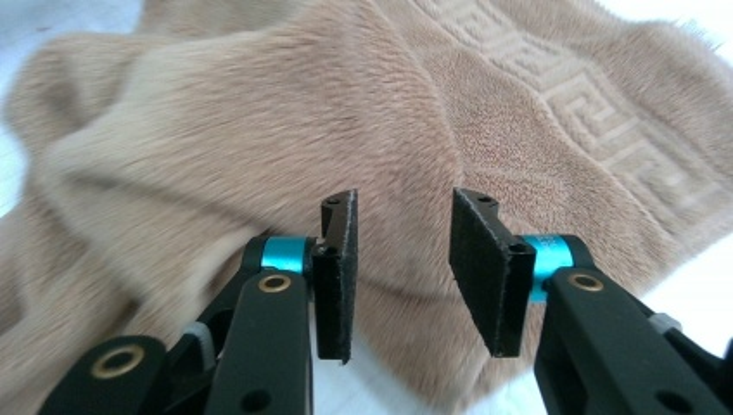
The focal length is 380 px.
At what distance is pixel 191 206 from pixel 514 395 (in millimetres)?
152

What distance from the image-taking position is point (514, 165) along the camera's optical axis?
0.182 meters

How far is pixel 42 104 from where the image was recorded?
0.681 ft

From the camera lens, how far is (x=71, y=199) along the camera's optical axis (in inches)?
6.88

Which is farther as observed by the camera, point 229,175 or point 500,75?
point 500,75

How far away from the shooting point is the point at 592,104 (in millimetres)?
196

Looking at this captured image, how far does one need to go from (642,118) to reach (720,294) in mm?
93

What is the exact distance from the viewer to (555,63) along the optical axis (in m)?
0.211

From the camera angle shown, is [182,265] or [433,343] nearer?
[433,343]

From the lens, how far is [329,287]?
0.077m

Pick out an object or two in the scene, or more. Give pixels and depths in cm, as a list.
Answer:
- towel (258, 128): 18.4 cm

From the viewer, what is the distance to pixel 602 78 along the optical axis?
0.685 ft

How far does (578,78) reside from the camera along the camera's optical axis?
206 millimetres

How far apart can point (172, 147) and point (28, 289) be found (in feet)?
0.291

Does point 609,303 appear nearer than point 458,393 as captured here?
Yes

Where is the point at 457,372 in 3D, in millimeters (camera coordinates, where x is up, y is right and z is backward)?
(-61, 34, -138)

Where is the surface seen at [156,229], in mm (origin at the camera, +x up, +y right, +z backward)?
(-10, -94, -169)

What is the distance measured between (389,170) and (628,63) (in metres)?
0.157
